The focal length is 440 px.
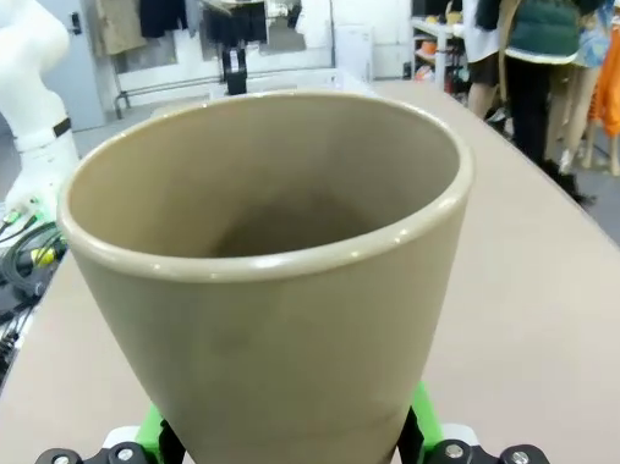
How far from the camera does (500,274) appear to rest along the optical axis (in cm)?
37.5

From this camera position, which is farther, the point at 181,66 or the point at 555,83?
the point at 181,66

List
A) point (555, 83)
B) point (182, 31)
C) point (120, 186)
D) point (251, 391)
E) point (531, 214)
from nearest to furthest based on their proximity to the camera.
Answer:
1. point (251, 391)
2. point (120, 186)
3. point (531, 214)
4. point (555, 83)
5. point (182, 31)

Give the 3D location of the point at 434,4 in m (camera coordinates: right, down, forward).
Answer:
(1.139, -2.072, 3.557)

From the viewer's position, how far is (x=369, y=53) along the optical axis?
11.871 feet

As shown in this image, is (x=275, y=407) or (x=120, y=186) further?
(x=120, y=186)

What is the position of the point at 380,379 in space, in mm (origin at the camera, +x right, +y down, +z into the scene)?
(13, 27, 77)

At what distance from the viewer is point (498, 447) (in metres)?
0.24

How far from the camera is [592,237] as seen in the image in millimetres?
413

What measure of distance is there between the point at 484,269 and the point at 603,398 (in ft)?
0.53

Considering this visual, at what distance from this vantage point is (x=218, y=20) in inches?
21.24

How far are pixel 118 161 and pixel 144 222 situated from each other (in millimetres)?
18

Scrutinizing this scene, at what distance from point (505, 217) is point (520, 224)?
18 millimetres

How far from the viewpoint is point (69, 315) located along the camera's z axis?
359 mm

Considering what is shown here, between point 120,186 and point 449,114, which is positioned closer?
point 120,186

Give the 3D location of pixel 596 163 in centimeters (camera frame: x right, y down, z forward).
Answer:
(183.2, -46.7, 241.2)

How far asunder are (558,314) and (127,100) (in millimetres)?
4102

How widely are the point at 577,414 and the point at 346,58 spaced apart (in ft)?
12.30

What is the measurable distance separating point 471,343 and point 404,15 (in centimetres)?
401.8

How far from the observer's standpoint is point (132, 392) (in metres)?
0.29

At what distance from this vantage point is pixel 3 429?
254 mm

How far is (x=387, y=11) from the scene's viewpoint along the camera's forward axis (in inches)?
143.44

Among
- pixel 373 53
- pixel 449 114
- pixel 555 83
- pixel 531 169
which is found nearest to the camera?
pixel 531 169
